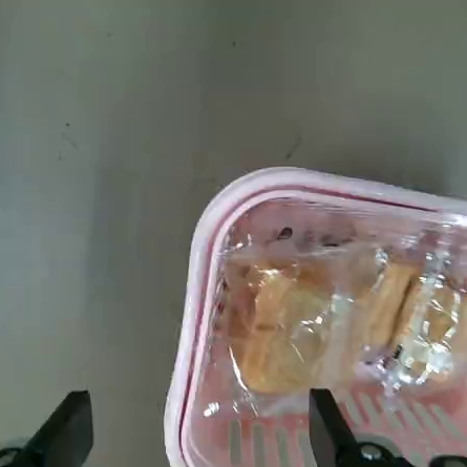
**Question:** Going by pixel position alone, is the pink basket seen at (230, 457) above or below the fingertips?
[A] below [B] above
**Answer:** A

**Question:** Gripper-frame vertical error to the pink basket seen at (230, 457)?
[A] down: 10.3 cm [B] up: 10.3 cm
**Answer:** A

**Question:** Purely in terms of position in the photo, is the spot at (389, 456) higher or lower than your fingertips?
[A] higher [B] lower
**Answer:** B

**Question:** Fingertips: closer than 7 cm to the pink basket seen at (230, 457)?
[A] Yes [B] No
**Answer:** B

